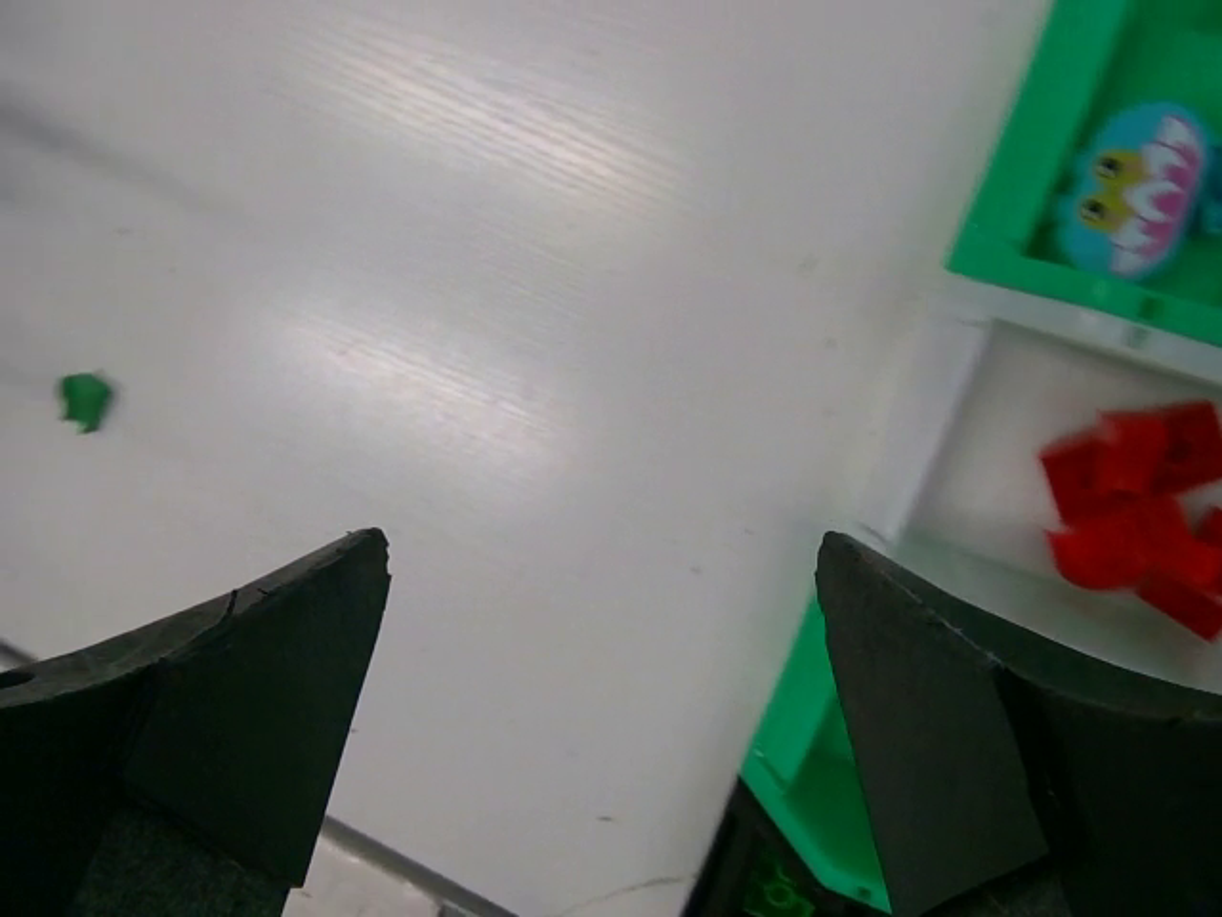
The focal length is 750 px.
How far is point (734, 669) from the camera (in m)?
0.375
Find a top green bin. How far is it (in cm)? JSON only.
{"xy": [1016, 191], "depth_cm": 26.9}
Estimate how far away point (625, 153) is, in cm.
33.4
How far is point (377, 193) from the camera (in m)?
0.363
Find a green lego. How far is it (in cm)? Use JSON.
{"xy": [84, 400], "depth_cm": 41.6}
